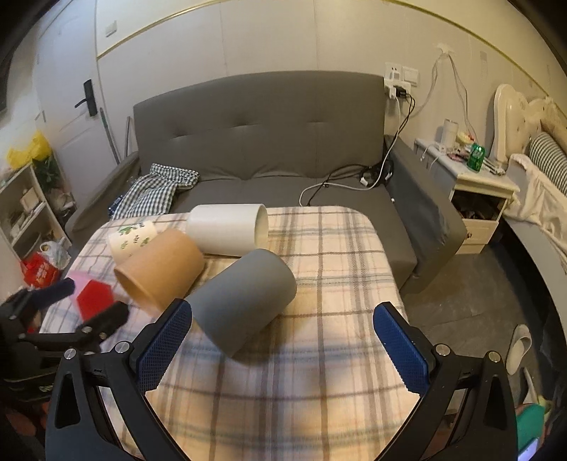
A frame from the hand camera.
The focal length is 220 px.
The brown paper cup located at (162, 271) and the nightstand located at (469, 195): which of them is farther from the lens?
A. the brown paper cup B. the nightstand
B. the nightstand
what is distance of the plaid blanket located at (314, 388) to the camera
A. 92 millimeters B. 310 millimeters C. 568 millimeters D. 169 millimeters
D. 169 millimeters
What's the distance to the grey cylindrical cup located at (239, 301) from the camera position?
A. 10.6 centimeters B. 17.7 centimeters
B. 17.7 centimeters
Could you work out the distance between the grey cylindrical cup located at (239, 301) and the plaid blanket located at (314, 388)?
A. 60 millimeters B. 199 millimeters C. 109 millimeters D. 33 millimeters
C. 109 millimeters
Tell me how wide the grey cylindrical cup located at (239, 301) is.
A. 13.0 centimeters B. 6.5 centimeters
B. 6.5 centimeters
